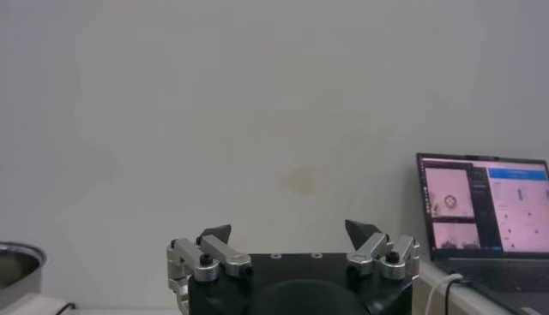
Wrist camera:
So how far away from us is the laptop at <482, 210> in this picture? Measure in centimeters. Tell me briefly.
Along the camera's viewing axis, the laptop at <482, 210> is 67.0 cm out.

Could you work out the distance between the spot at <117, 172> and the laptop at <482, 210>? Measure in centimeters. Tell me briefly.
As the crow flies, the spot at <117, 172> to the laptop at <482, 210> is 87.7 cm.

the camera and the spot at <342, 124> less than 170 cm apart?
yes

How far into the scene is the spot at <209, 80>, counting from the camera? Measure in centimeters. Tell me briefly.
Looking through the camera, the spot at <209, 80> is about 69.5 cm away.

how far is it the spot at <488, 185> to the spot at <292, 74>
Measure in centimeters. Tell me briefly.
The 3D distance between the spot at <488, 185> and the spot at <292, 74> comes to 56.5 cm.

